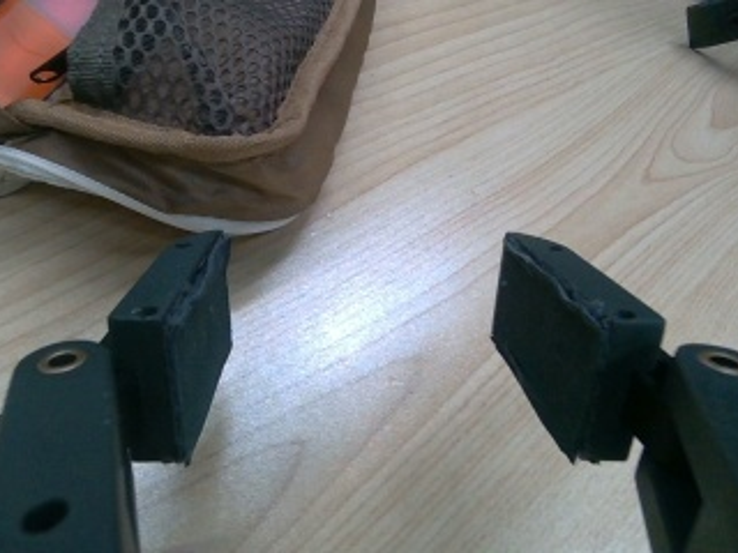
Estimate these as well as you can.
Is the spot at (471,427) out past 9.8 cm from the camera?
yes

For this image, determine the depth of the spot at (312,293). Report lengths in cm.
14.4

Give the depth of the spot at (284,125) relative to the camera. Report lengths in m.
0.121

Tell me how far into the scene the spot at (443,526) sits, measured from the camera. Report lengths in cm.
11.7

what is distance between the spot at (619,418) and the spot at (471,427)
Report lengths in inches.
2.2

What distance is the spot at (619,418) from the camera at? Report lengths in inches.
3.1

